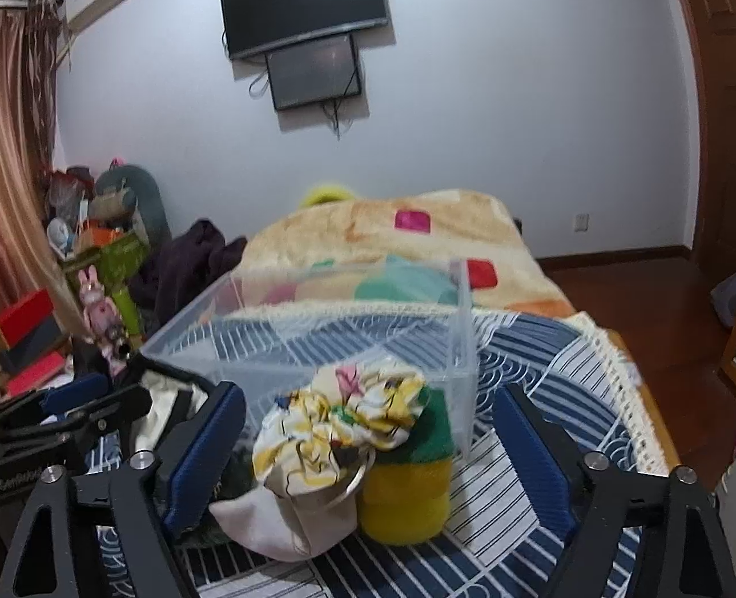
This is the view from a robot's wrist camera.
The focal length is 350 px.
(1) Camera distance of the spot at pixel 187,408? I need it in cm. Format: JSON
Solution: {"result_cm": 17.8}
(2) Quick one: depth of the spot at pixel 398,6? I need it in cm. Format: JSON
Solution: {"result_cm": 115.1}
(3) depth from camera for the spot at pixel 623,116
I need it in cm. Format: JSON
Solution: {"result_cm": 126.7}
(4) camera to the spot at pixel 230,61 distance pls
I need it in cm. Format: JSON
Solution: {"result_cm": 129.2}
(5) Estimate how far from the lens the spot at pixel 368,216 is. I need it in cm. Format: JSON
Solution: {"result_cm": 84.3}
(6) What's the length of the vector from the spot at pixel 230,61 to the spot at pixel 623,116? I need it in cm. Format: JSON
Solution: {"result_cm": 195.5}
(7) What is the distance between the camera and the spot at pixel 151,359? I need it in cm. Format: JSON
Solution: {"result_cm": 21.8}
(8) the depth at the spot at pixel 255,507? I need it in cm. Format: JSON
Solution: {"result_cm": 13.9}
